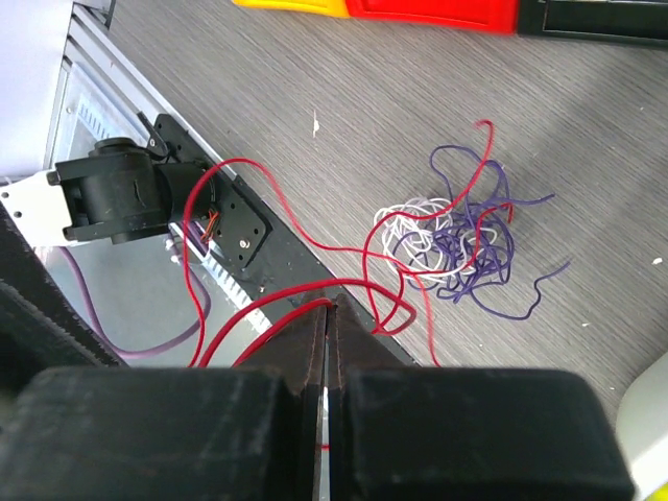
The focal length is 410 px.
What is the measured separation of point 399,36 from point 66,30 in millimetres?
481

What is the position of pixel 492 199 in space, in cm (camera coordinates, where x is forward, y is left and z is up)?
(30.4, -11.7, 3.8)

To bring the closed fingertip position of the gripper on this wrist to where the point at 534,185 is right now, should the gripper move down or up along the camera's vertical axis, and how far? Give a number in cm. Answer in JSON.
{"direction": "up", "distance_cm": 6.4}

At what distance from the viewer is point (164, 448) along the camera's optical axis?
0.03 m

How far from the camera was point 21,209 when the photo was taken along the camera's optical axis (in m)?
0.32

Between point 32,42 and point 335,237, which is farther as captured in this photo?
point 32,42

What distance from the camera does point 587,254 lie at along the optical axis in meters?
0.28

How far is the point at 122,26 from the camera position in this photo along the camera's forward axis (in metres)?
0.48

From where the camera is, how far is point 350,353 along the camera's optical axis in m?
0.09

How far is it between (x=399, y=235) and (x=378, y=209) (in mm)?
29

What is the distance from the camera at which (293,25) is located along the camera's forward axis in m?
0.36

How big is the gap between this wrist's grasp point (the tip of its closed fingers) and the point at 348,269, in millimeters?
237

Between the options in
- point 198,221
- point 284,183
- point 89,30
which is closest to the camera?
point 284,183

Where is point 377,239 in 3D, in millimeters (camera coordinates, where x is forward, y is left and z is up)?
(363, -37, 9)

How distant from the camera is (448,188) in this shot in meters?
0.32

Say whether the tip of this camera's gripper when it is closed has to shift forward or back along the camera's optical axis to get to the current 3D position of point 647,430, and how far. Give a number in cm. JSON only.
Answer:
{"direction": "forward", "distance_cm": 6.4}

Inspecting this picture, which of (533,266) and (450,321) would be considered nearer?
(533,266)

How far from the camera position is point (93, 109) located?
0.54m

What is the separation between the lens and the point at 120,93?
1.664 feet

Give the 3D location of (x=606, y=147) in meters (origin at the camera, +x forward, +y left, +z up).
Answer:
(0.260, -0.174, 0.066)

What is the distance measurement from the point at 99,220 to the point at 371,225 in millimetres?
229

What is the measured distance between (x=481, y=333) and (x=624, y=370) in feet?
0.32

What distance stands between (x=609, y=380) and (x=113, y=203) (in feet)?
1.33

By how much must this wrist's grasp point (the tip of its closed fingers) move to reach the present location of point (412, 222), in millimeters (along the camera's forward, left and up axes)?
(192, -67, 41)

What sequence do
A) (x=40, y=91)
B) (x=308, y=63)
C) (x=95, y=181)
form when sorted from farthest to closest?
(x=40, y=91) > (x=308, y=63) > (x=95, y=181)

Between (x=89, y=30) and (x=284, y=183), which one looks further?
(x=89, y=30)

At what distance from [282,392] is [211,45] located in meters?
0.45
